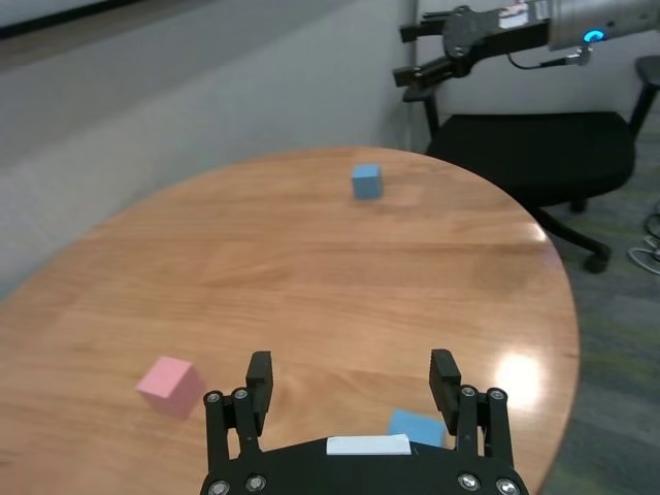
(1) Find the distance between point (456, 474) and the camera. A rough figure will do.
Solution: 10 centimeters
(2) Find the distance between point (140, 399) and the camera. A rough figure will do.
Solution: 32 centimeters
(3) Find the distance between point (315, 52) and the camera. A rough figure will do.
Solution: 93 centimeters
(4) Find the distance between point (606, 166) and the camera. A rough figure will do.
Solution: 100 centimeters
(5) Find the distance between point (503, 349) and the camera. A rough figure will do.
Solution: 29 centimeters
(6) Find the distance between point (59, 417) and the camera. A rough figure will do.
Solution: 32 centimeters
